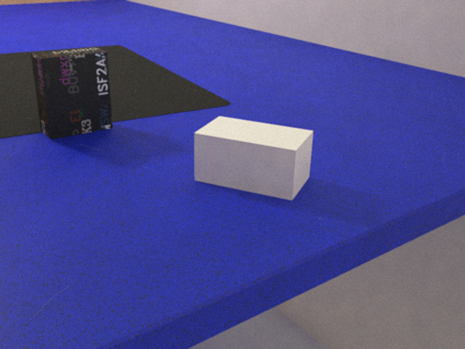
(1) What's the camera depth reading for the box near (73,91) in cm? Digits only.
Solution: 54
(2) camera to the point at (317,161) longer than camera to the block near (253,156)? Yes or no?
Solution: yes
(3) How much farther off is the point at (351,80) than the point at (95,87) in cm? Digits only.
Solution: 25
